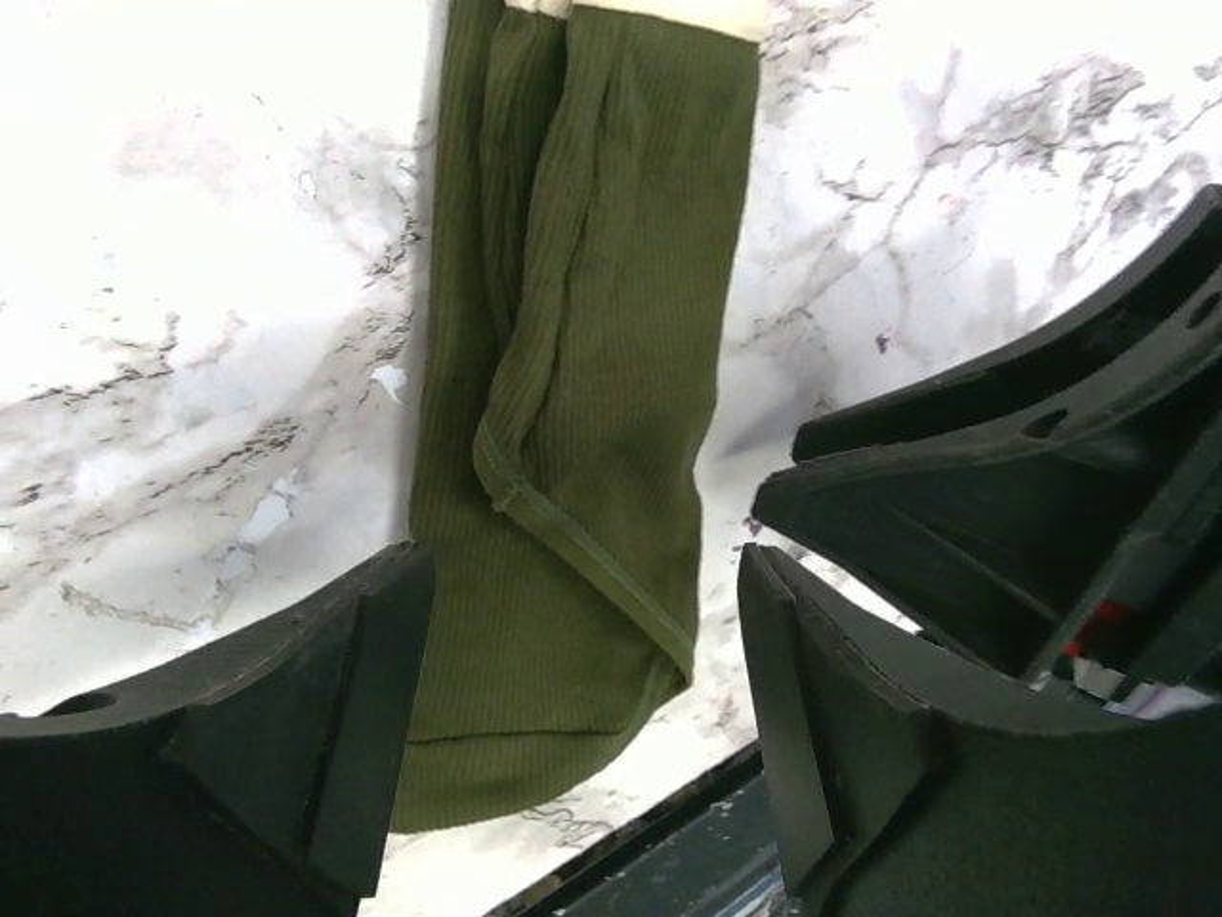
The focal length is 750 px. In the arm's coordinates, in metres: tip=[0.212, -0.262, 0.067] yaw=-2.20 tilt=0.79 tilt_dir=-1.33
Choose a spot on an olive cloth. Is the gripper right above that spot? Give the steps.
Olive cloth: pixel (596, 134)
Spot straight below the gripper: (510, 512)
Error right in the image ≈ 0.019 m
Error up in the image ≈ 0.082 m
Image right, in the arm's axes = (cos(yaw), sin(yaw)) = (cos(-2.20), sin(-2.20)) = (-0.589, -0.808)
Image up, in the arm's axes = (-sin(yaw), cos(yaw)) = (0.808, -0.589)
Move = error right × image right + error up × image up = 0.019 × (-0.589, -0.808) + 0.082 × (0.808, -0.589) = (0.055, -0.064) m
Goal = tip + move = (0.212, -0.262) + (0.055, -0.064) = (0.267, -0.326) m
Distance to move = √(0.055² + (-0.064)²) = 0.084 m
Lined up (within 0.02 m)? 0.084 ≥ 0.02, so no
